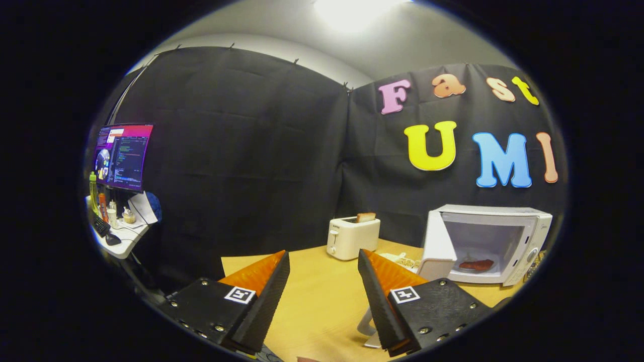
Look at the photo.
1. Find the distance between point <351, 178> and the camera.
41.8 in
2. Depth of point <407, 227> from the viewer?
30.5 in
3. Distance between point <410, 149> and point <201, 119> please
45.6 in
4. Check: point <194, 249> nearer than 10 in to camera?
No
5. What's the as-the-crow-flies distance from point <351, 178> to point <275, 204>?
20.3 in
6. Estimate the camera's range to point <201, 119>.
23.8 in
